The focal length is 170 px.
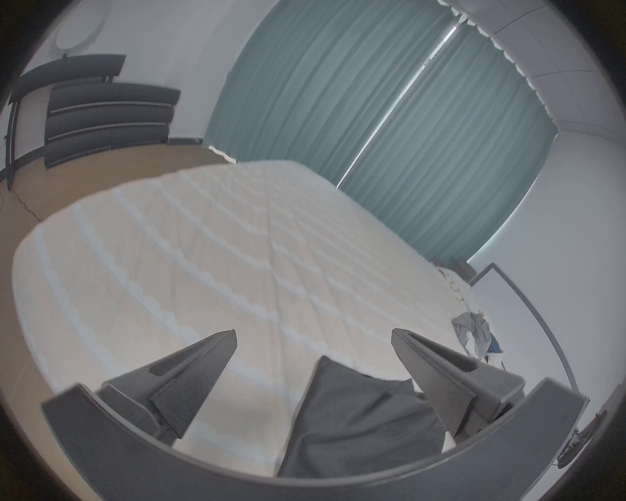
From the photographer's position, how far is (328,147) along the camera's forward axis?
4.551ft

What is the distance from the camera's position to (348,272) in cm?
41.9

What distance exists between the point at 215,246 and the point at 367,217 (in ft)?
3.287

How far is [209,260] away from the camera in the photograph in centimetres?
22.0

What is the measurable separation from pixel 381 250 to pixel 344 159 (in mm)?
1083

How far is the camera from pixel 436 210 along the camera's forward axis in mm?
1407

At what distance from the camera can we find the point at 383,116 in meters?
1.141

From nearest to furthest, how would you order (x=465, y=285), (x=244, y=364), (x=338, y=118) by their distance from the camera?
1. (x=244, y=364)
2. (x=465, y=285)
3. (x=338, y=118)

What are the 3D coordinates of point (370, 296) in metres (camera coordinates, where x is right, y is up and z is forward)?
(0.141, -0.112, 0.398)

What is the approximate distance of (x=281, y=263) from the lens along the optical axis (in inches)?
11.94

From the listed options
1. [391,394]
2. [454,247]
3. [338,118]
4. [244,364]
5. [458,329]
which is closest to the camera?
[244,364]

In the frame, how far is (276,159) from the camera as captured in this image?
1.553 metres

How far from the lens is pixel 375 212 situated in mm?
1579

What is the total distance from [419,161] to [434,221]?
2.011 feet

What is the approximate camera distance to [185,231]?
22.5 centimetres

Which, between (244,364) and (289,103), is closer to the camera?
(244,364)

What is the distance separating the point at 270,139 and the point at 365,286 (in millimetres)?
1676

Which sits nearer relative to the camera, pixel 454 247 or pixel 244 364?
pixel 244 364

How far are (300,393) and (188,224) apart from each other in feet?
0.947

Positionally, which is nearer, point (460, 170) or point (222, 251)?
point (222, 251)

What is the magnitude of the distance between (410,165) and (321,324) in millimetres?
1606

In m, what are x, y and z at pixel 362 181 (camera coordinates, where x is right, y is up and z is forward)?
(0.463, 0.642, 1.469)

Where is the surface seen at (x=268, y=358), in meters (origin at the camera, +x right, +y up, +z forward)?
(-0.051, -0.125, 0.172)
